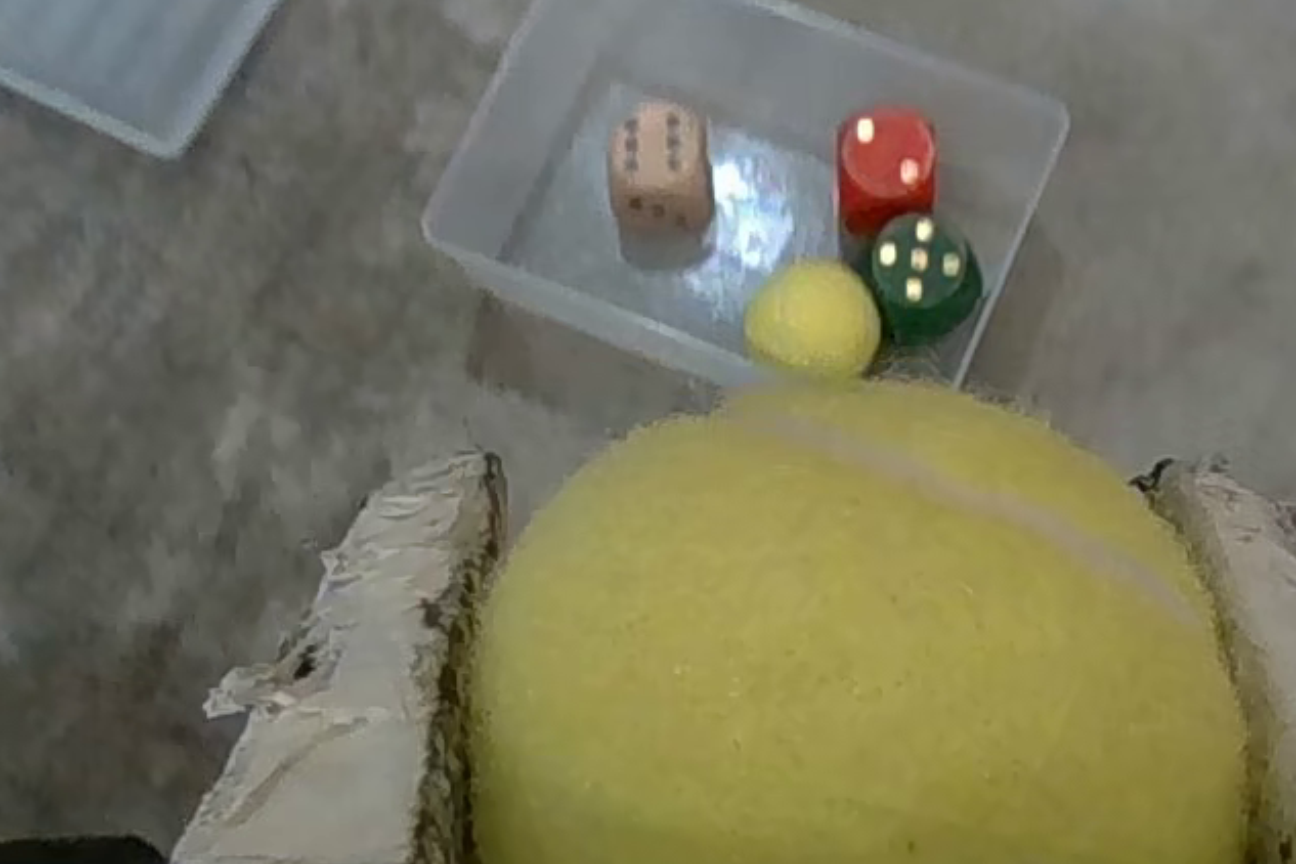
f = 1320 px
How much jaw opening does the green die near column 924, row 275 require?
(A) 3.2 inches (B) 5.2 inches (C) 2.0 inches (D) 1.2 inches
C
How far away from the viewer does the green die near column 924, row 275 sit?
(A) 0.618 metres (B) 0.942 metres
A
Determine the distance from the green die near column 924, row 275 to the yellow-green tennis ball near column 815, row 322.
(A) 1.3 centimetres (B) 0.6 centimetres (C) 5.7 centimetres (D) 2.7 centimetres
C
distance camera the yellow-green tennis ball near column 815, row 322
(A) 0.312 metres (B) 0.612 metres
B
